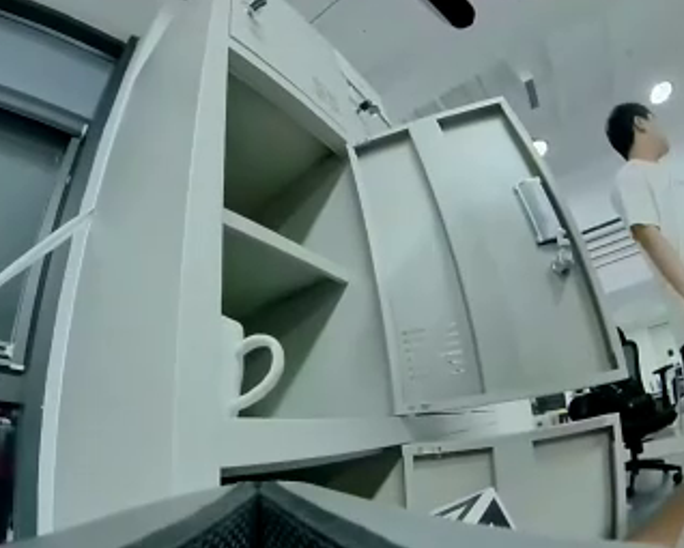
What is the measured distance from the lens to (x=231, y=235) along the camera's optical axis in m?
0.329

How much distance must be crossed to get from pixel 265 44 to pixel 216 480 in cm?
55.7

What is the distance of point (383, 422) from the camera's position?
1.038ft

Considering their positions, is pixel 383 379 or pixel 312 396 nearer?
pixel 383 379

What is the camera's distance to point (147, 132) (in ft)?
1.206

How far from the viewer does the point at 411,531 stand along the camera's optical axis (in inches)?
2.76

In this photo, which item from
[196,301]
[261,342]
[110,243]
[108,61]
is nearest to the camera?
[196,301]

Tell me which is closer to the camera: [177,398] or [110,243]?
[177,398]

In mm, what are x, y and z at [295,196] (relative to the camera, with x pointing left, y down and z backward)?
(84, -148, -615)

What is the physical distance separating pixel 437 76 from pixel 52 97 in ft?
6.412

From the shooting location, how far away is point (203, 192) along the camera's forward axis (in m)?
0.223

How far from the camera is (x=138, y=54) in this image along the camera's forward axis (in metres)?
1.001

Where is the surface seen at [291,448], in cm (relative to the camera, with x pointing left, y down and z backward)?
(3.1, 12.1, -20.3)

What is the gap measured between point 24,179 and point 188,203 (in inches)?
38.61

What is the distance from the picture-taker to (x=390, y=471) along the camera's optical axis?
0.340 metres

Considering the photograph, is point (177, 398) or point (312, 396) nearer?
point (177, 398)

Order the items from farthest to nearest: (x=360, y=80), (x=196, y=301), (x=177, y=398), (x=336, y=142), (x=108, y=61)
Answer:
1. (x=108, y=61)
2. (x=360, y=80)
3. (x=336, y=142)
4. (x=196, y=301)
5. (x=177, y=398)

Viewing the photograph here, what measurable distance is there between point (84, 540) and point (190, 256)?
169 millimetres

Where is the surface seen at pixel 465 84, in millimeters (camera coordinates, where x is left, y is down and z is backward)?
(-769, -1118, -1876)

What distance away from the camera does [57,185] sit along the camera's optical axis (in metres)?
0.716

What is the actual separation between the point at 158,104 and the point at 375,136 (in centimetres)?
33.1

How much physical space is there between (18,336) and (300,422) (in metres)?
0.759

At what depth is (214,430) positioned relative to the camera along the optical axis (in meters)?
0.158
